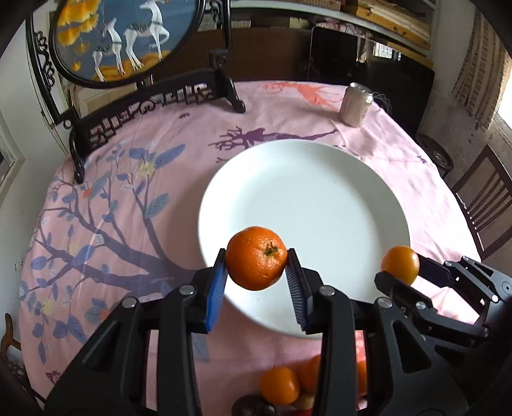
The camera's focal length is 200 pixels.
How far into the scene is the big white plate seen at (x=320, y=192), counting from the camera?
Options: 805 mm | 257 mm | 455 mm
257 mm
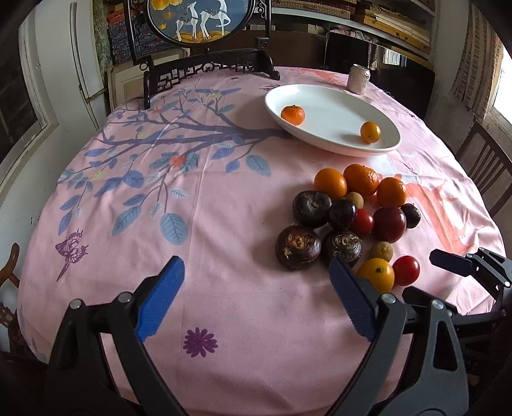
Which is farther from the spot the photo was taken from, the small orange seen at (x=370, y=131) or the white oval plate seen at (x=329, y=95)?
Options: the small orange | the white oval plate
the white oval plate
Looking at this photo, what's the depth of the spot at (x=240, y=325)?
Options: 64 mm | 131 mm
131 mm
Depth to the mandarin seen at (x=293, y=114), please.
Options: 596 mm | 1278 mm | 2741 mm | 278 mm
278 mm
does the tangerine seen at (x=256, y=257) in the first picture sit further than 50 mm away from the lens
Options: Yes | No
Yes
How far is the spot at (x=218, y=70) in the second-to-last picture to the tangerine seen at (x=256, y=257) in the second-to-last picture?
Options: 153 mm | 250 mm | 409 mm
409 mm
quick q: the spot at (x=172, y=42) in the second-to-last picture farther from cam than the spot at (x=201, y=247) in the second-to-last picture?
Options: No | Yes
Yes
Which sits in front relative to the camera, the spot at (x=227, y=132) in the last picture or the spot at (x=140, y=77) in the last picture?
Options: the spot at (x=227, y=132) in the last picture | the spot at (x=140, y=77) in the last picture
the spot at (x=227, y=132) in the last picture
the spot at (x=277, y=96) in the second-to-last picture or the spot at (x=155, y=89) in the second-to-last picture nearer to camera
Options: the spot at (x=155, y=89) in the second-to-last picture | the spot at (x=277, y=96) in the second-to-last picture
the spot at (x=155, y=89) in the second-to-last picture
